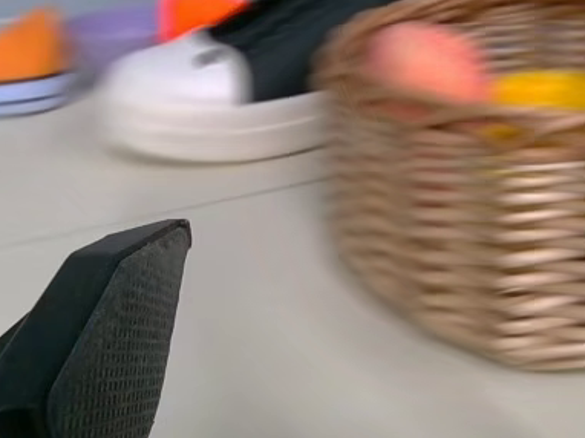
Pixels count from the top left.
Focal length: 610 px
**Question:** How far is the surface at column 81, row 81 beyond the surface at column 258, row 101 as seen from the camera, in mm?
**Answer:** 145 mm.

**Question:** How far is the surface at column 460, row 316 beyond the surface at column 146, row 323 as seen from the camera, in mm?
**Answer:** 133 mm.

**Question:** How far is the surface at column 395, row 322 beyond the surface at column 570, row 368 as seen from the camera, in mm?
**Answer:** 35 mm.

**Question:** How far does the surface at column 443, row 380 lie from the point of view of this shot, in mm?
**Answer:** Around 215 mm.

**Question:** How far is it from the surface at column 570, row 368 over to the surface at column 395, row 322, in mm?
**Answer:** They're about 68 mm apart.

